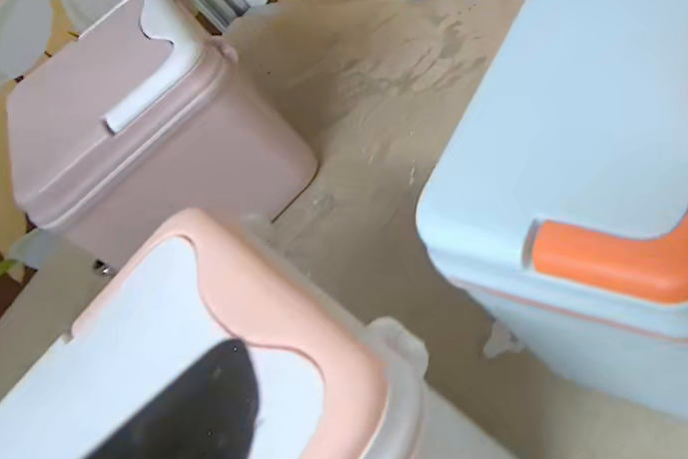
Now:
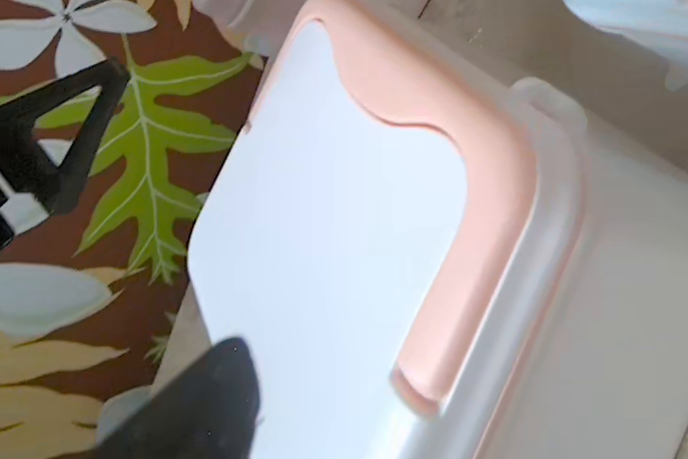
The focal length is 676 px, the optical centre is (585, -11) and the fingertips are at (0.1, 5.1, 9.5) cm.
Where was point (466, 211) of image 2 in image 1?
[317, 430]
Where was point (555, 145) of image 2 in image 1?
[404, 381]
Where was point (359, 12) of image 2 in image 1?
[230, 236]
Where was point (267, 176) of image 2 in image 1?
[92, 387]
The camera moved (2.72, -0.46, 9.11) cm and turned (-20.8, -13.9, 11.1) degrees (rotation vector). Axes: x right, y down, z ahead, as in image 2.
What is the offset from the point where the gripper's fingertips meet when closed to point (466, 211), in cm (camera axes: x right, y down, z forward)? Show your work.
In image 1: (317, 430)
Lens distortion: small, but non-square pixels can throw off triangulation
Estimated depth: about 21.4 cm
Right of the camera: about -3.8 cm
Down from the camera: about 6.5 cm
Offset = (right, down, depth) - fingertips = (-3.8, 6.5, 21.4) - (0.1, 5.1, 9.5) = (-3.9, 1.4, 11.9) cm
Is that point where the fingertips would close? no
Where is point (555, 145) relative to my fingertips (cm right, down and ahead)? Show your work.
In image 1: (404, 381)
Lens distortion: small, but non-square pixels can throw off triangulation
Estimated depth: about 22.1 cm
Right of the camera: about -1.0 cm
Down from the camera: about 4.7 cm
Offset = (right, down, depth) - fingertips = (-1.0, 4.7, 22.1) - (0.1, 5.1, 9.5) = (-1.1, -0.4, 12.6) cm
Is that point where the fingertips would close? no
